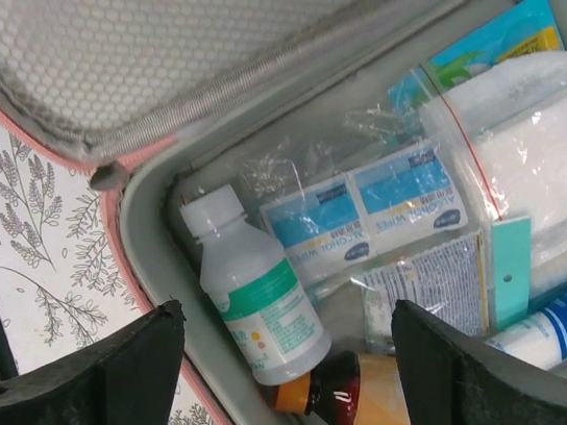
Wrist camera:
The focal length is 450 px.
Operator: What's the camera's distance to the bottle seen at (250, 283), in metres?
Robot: Depth: 0.213 metres.
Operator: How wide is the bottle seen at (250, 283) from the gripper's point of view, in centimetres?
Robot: It measures about 4.2 centimetres.
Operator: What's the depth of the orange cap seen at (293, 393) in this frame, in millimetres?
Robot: It's 235 millimetres away.
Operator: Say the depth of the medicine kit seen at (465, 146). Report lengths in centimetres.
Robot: The medicine kit seen at (465, 146) sits about 22.1 centimetres away.
